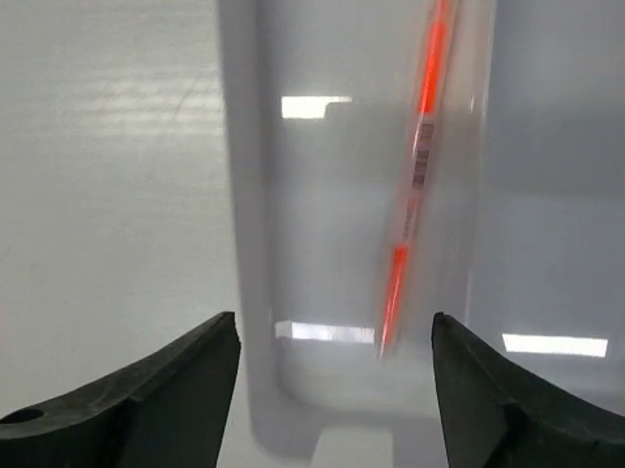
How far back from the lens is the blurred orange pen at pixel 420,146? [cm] The depth is 19.2 centimeters.
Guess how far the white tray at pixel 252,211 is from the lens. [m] Approximately 0.215 meters.
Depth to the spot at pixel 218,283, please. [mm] Looks like 227 millimeters.
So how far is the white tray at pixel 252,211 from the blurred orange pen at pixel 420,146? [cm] Roughly 7.3 centimeters.
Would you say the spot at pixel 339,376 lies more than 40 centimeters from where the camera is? No.
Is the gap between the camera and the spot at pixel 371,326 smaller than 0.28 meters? Yes.
